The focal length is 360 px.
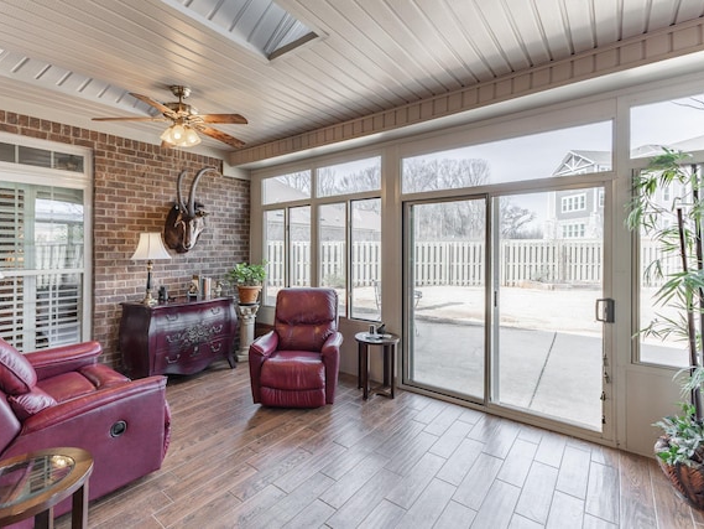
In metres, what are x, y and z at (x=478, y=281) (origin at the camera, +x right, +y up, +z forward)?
(1.19, -0.17, 3.44)

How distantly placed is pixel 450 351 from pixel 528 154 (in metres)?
1.97

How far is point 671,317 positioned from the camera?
2607 mm

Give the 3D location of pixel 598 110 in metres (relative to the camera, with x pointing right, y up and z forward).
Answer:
(1.88, 1.17, 2.79)

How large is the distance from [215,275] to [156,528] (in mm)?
3411

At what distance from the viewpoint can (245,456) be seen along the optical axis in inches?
98.7

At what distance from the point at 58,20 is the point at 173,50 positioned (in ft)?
2.07

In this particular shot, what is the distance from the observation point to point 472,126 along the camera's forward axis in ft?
11.1

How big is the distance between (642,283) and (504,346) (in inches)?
45.6

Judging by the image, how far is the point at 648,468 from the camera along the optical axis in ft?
8.10

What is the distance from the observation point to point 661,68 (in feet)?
7.92

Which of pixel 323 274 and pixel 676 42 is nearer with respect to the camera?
pixel 676 42

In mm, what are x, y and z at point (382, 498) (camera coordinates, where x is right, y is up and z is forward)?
(178, -1376, 2111)

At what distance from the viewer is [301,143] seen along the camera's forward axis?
430 centimetres

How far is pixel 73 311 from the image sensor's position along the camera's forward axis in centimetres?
369

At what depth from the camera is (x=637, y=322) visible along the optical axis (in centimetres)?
270

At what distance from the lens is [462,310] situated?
357cm

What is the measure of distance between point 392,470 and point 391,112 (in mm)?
3109

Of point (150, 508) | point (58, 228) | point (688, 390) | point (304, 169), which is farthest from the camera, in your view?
point (304, 169)

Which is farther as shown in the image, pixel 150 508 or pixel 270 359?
pixel 270 359

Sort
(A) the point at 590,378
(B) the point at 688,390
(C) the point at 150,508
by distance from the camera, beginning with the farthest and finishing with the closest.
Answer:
(A) the point at 590,378
(B) the point at 688,390
(C) the point at 150,508

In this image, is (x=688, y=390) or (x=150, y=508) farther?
(x=688, y=390)

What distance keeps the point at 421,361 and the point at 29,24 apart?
408 centimetres
